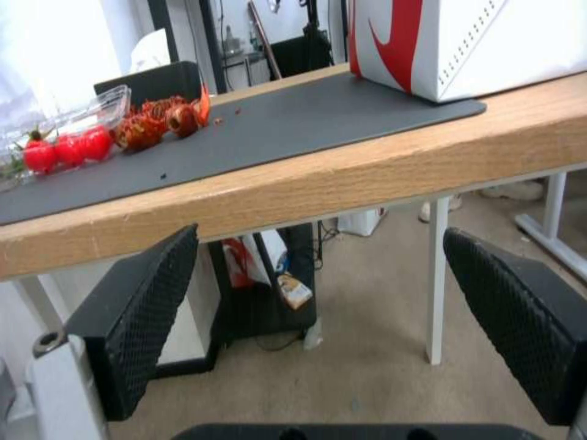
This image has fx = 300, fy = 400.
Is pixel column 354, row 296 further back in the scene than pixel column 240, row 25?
no

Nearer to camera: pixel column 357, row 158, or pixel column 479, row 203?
pixel column 357, row 158

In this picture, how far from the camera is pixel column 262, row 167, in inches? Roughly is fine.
8

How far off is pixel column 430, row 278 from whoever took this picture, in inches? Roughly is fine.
36

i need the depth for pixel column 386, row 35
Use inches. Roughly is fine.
11

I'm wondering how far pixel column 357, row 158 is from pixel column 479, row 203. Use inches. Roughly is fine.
71

